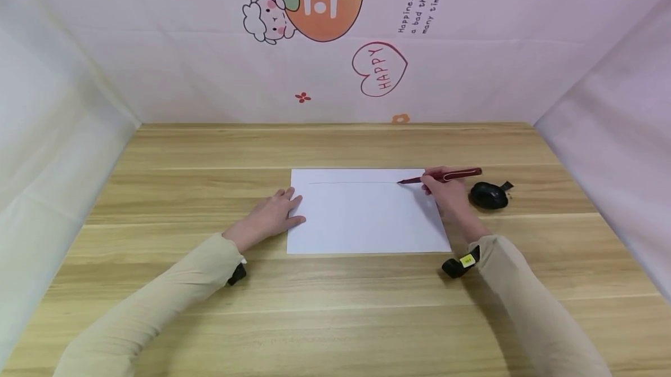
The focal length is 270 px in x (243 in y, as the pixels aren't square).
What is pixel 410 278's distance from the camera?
1.494ft

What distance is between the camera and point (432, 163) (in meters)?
0.62

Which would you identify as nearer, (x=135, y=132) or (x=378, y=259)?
(x=378, y=259)

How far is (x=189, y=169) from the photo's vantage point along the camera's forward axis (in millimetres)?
559

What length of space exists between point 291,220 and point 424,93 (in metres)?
0.44

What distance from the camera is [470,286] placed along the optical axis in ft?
1.49

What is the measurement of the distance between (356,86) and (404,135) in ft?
0.63

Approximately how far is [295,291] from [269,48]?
18.62 inches

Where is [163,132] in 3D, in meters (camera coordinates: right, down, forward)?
(-0.407, -0.148, 0.618)

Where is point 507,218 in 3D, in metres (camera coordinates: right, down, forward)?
(0.338, 0.065, 0.540)

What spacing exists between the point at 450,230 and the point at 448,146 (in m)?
0.26

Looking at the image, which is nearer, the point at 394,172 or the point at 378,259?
the point at 378,259

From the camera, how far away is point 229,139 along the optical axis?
24.35 inches

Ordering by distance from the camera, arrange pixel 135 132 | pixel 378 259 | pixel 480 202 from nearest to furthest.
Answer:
pixel 378 259 < pixel 480 202 < pixel 135 132

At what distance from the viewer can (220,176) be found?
0.56 metres

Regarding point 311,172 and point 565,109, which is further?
point 565,109

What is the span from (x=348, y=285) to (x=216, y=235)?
22.6cm

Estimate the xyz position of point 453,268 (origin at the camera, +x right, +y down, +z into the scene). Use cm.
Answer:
(18.5, 13.9, 43.0)

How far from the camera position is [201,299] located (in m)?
0.34

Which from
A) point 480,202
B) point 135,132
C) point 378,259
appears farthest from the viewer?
point 135,132

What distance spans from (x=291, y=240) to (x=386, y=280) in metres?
0.18

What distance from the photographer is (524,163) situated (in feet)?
2.10

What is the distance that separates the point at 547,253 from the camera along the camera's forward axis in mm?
502
